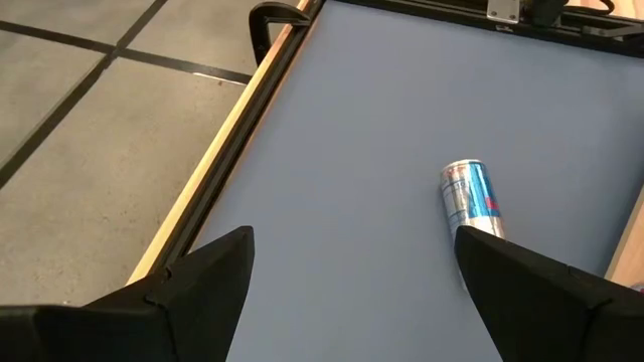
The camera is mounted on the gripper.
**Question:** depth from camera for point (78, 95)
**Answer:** Approx. 58.1 inches

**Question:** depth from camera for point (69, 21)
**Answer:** Approx. 69.0 inches

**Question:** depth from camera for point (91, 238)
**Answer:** Approx. 44.5 inches

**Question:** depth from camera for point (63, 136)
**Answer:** Approx. 53.3 inches

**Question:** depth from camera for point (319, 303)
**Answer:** Approx. 13.3 inches

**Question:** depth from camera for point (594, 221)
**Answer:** Approx. 14.9 inches

